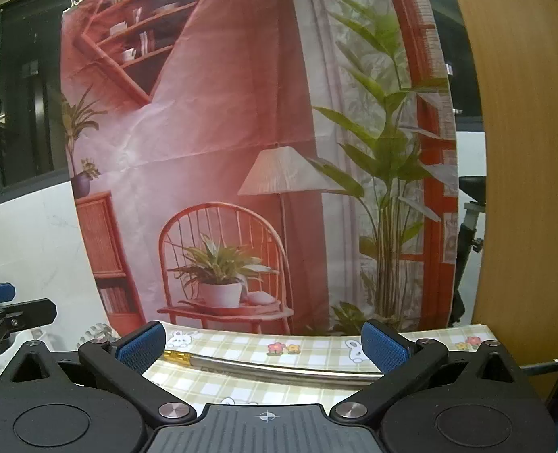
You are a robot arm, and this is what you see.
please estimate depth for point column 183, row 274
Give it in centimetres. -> 90.0cm
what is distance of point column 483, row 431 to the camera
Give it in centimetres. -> 4.0cm
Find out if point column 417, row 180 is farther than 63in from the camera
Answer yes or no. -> no
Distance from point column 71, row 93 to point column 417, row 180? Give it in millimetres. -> 1132mm
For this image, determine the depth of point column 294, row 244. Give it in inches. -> 32.4in
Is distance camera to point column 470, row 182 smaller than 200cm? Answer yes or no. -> yes
